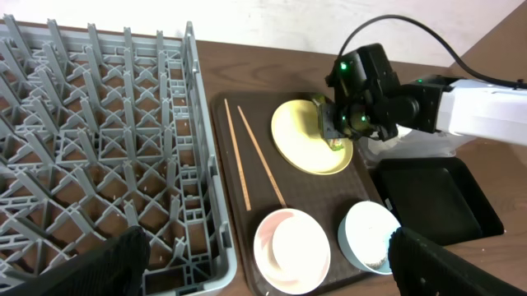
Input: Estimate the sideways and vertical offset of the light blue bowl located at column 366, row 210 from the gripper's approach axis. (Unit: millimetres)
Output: Right by 186mm; down by 244mm
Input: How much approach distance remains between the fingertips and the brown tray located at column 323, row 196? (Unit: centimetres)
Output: Approx. 34.8cm
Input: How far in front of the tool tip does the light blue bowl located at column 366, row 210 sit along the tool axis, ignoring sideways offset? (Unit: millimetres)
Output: Approx. 319mm
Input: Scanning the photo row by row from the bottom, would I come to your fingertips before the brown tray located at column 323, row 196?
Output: Yes
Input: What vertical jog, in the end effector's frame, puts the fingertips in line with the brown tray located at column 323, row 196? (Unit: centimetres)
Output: Down by 23.4cm
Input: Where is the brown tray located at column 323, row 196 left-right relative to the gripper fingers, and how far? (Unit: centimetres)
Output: Right by 11.1cm
